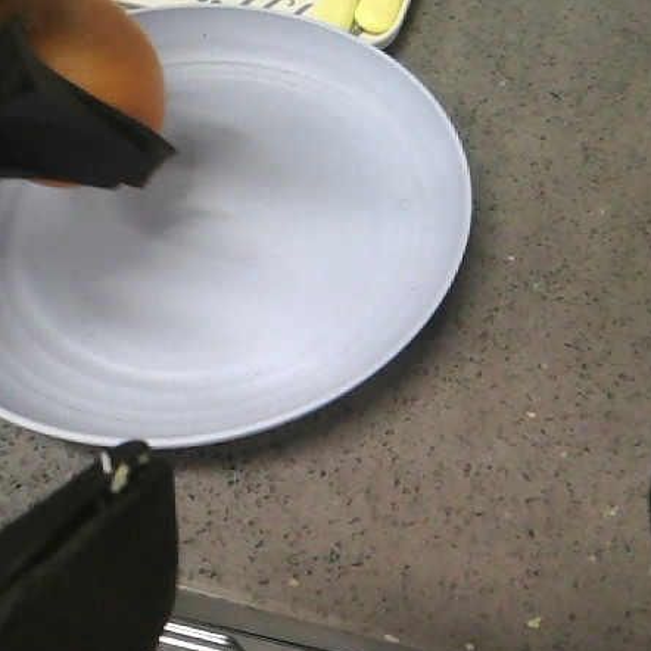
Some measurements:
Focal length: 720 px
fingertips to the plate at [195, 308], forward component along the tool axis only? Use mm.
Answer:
The plate at [195, 308] is 170 mm ahead.
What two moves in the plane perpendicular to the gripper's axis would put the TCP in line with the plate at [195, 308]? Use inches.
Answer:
It's 3.3 in to the left and 1.5 in down.
